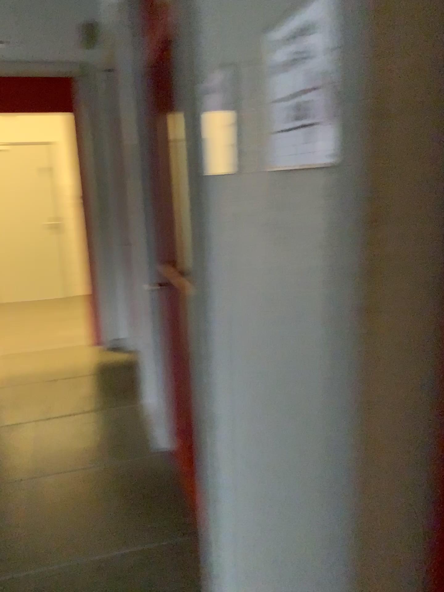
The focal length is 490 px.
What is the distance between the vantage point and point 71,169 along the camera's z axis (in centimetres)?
430

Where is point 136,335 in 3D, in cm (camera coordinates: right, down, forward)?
(-46, 25, 271)

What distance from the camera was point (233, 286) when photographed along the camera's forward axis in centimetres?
96

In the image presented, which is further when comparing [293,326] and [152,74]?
[152,74]

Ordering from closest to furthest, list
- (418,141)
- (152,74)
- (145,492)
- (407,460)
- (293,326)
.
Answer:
(418,141)
(407,460)
(293,326)
(152,74)
(145,492)

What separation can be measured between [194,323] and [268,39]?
72 cm

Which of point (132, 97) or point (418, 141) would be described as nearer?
point (418, 141)

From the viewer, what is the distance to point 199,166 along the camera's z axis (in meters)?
1.08

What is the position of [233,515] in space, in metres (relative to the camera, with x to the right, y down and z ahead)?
(0.03, 0.51, 1.11)

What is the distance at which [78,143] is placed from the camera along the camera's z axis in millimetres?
4219

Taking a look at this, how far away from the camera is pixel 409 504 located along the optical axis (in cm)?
61

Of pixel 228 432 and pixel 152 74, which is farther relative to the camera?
pixel 152 74

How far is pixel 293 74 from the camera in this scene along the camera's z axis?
0.67 metres

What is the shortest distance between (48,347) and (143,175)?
3.08m

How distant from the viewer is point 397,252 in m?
0.60

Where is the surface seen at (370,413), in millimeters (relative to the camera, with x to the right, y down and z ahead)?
(194, 162, 645)

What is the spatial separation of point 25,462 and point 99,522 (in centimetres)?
75

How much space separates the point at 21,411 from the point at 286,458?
3.00m

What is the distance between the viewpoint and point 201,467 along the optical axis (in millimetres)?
1353

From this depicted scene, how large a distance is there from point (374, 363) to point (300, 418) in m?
0.15

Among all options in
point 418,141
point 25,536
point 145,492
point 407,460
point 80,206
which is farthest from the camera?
point 80,206

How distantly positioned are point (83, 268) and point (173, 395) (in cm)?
311

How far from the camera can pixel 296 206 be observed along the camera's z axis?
71 centimetres
